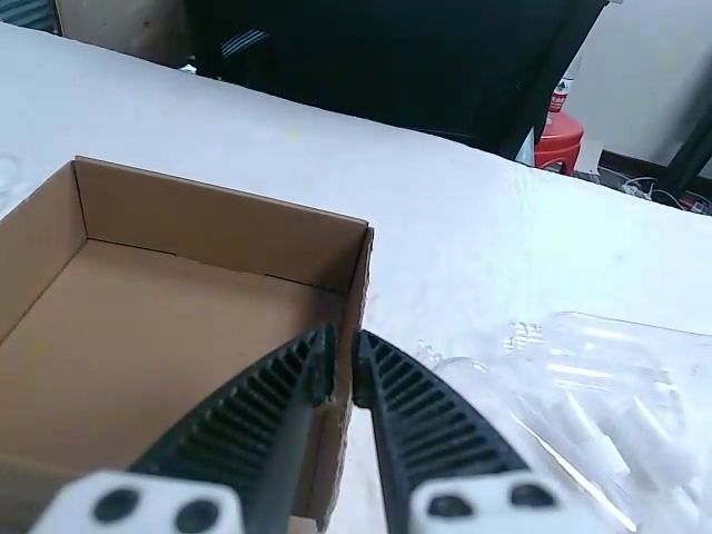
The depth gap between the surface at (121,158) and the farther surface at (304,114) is 9.6 centimeters.
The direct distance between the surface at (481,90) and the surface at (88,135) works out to 41.3 centimeters.
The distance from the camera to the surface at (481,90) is 58.1 centimeters.
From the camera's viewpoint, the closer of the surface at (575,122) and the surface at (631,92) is the surface at (575,122).
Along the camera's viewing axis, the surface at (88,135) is 35.3 centimeters out.
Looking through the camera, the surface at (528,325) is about 29.7 centimeters away.
